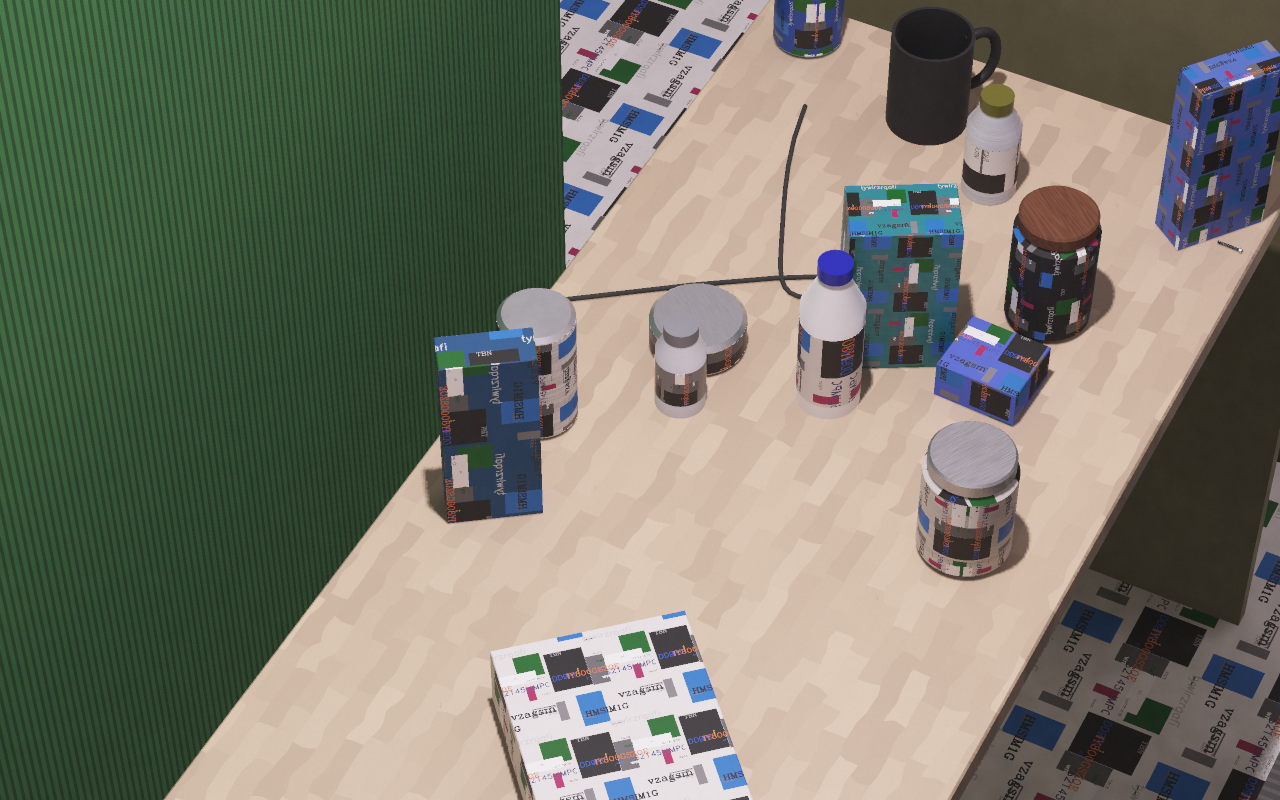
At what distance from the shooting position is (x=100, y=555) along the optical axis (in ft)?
9.423

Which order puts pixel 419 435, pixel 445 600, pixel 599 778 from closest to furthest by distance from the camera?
pixel 599 778, pixel 445 600, pixel 419 435

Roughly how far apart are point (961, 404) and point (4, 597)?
81.9 centimetres

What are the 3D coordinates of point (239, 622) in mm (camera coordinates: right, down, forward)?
(-384, 213, 3189)

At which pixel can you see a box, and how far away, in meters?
(992, 370), 2.816 meters

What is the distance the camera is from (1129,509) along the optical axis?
11.802 feet

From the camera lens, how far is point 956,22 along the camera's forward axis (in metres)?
3.037

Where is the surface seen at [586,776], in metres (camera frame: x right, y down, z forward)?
(-0.040, 0.283, 2.501)

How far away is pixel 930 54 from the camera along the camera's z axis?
10.094 ft

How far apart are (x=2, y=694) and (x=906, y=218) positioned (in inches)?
33.71

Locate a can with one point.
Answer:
(712, 318)

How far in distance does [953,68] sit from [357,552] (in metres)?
0.718

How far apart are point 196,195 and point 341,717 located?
0.482m

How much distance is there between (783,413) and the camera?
2.834 m

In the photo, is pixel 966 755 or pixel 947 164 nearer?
pixel 966 755

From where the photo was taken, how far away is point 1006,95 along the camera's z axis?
2.942 m

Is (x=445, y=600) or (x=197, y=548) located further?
(x=197, y=548)

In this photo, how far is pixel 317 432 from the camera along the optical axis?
3.201 m

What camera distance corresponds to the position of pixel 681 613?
2.608 m
